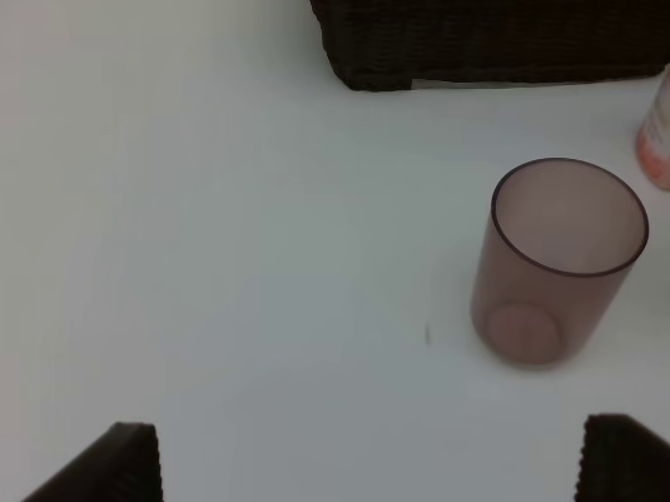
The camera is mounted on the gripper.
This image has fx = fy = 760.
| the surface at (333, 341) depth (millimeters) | 412 |
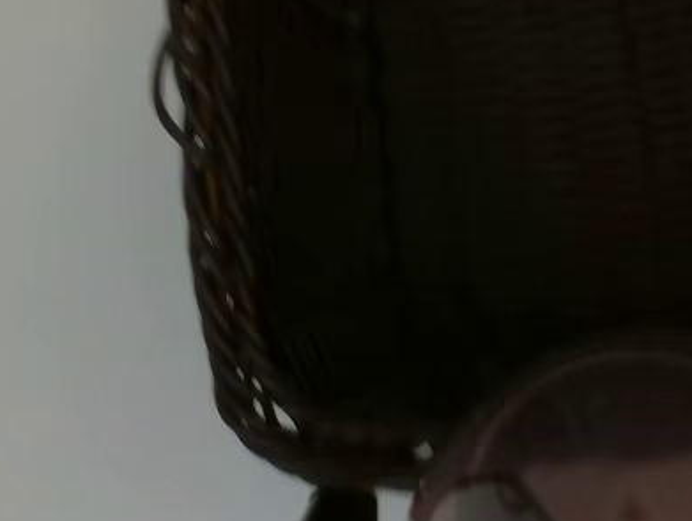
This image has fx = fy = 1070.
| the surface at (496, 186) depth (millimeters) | 338 |
